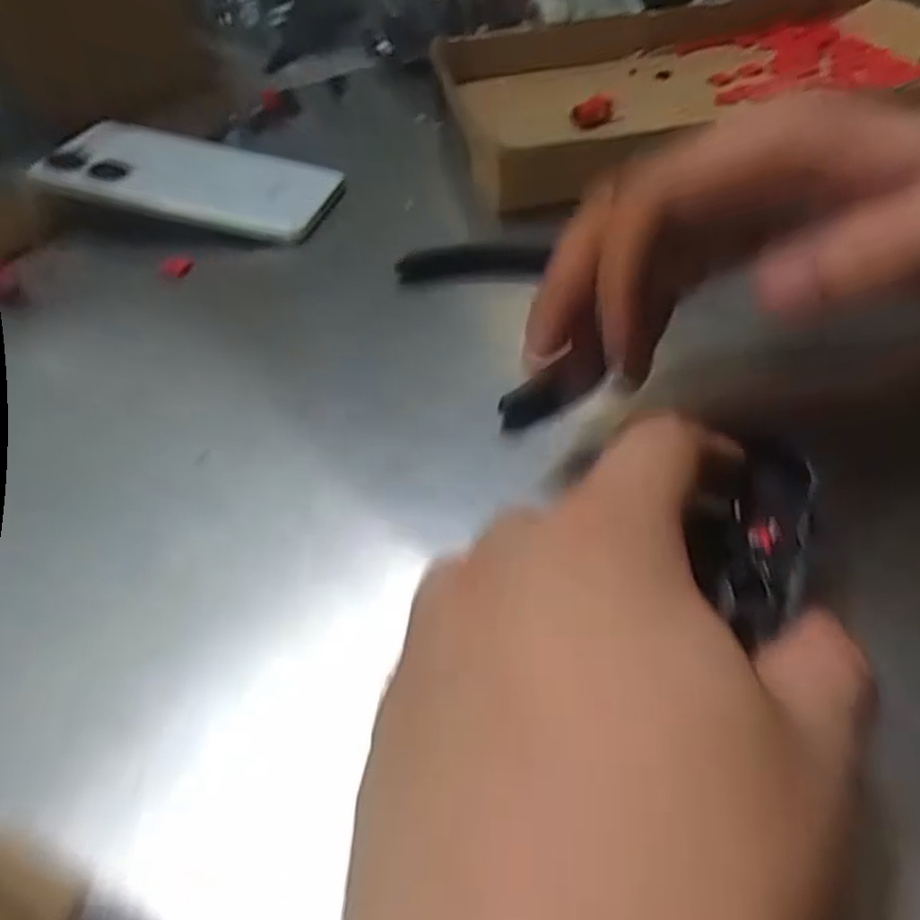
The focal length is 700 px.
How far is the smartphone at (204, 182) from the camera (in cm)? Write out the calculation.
Opposite edges: (51, 152), (326, 212)
Actual span across the line of sight ≈ 16.2 cm
Span in the image = √((326 - 51)² + (212 - 152)²) = 281 px
Depth = focal length × actual span / span in the image = 700 × 16.2 / 281 = 40.4 cm
